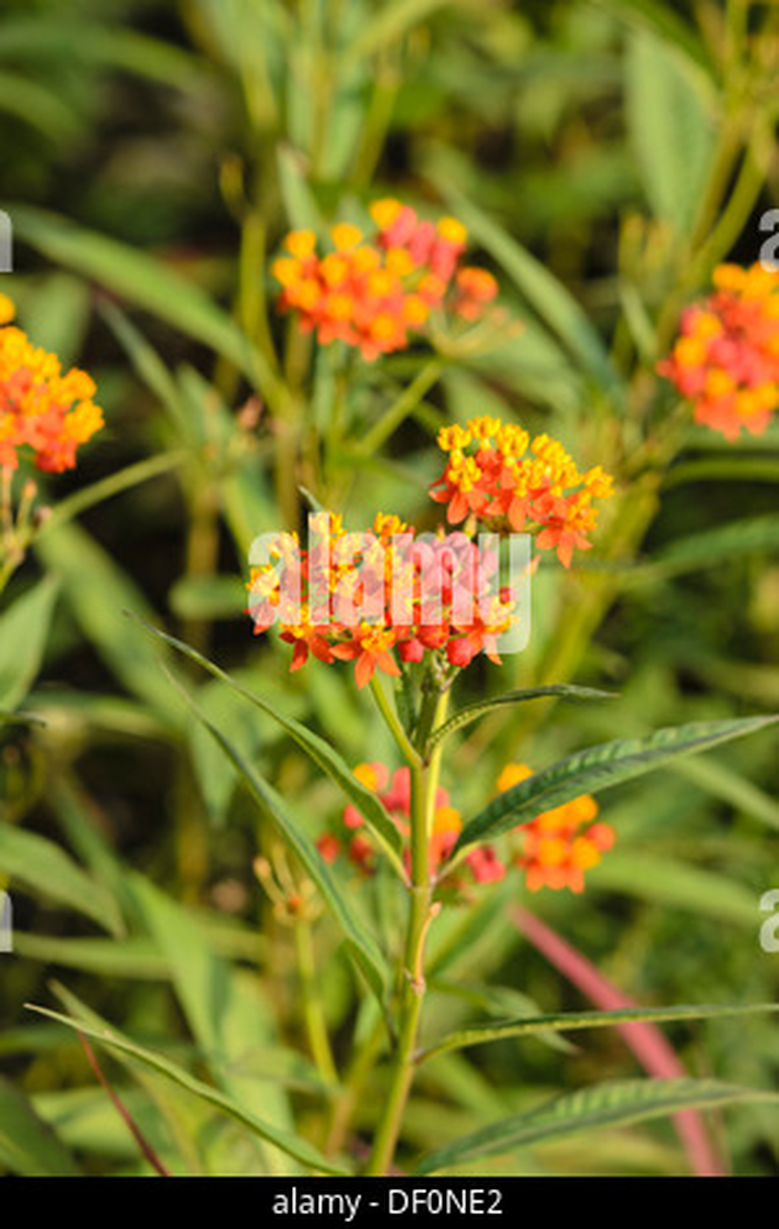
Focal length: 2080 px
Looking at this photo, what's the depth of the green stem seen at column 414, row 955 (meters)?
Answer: Estimated at 0.433 m.
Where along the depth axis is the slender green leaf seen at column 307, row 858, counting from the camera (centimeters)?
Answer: Roughly 43.2 cm.
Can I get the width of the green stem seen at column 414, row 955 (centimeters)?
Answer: I'd put it at 0.3 cm.
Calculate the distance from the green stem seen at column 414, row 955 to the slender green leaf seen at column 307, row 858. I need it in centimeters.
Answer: Just about 3.0 cm.
